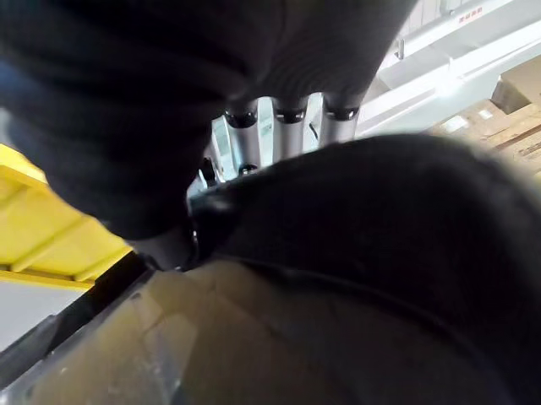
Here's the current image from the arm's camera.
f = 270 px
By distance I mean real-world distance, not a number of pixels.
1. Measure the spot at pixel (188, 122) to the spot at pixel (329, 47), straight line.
around 4.9 cm
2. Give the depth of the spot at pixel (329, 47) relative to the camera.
around 7.9 cm
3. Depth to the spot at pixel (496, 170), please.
around 7.2 cm
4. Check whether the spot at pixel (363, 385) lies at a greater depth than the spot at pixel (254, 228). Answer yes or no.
no
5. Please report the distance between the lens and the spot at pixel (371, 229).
around 8.0 cm
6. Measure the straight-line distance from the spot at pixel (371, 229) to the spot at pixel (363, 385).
around 4.1 cm
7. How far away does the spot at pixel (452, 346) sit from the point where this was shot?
around 6.2 cm
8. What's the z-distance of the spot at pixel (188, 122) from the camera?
around 6.6 cm
